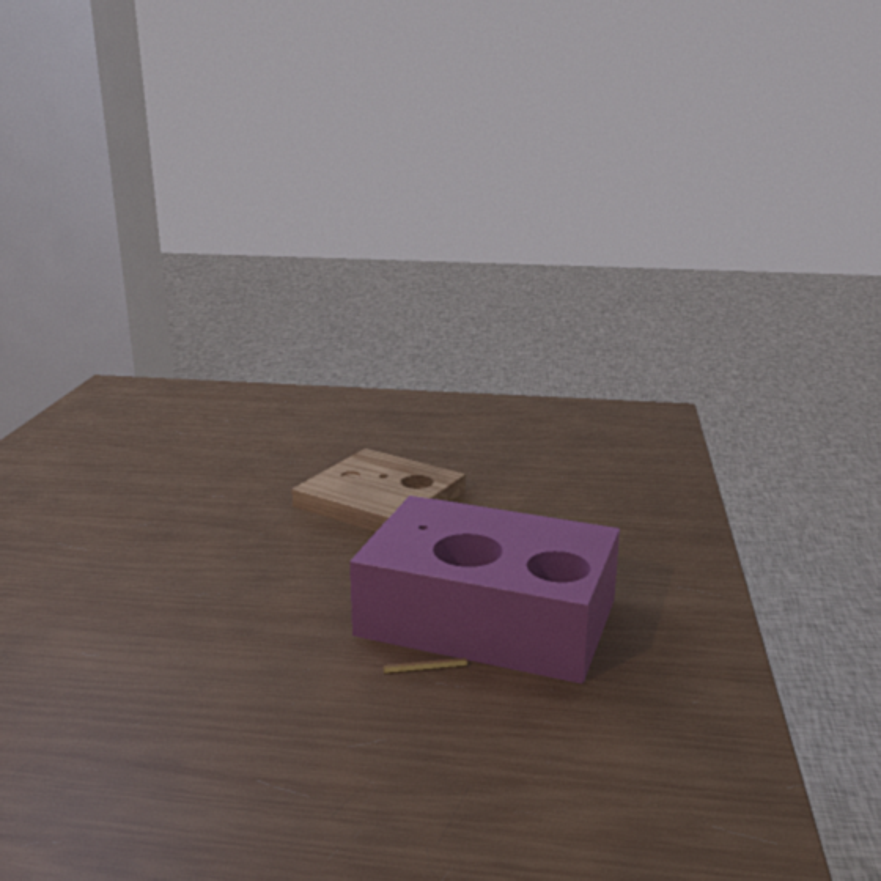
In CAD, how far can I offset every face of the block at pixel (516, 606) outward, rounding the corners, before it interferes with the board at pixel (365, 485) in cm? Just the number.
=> 4.4
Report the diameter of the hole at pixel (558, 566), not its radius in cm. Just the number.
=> 4.5
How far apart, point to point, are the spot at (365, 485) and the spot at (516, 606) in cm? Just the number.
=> 29.4
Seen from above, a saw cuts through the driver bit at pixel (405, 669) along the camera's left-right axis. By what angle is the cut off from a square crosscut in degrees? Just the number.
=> 81
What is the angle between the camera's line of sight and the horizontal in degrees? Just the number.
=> 22
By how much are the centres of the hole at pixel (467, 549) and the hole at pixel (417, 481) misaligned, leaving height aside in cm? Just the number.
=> 21.9
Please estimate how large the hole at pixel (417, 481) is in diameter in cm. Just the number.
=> 3.2
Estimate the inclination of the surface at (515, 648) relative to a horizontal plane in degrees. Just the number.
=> 90
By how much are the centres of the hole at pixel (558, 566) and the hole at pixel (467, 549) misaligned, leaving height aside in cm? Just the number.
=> 6.8
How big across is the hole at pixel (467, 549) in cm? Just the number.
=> 5.1
